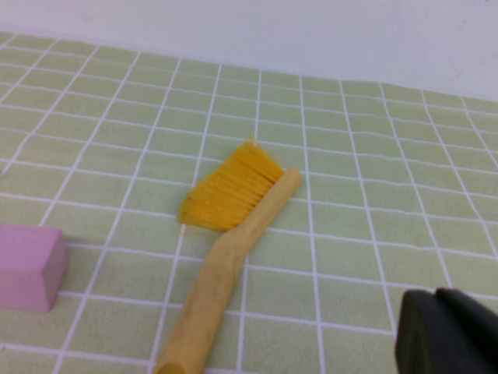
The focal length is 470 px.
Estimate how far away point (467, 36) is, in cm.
54.1
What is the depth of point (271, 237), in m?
0.358
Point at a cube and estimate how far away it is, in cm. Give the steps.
Pixel: (27, 266)
Opposite edges: (33, 227), (33, 310)
Size in pixels = 310 - 227 = 83 px
Real size ≈ 4.9 cm
Depth = focal length · real size / size in pixels = 470 · 4.9 / 83 = 27.7 cm
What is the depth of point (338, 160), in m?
0.449
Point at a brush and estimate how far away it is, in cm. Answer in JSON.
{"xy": [230, 226], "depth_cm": 35.3}
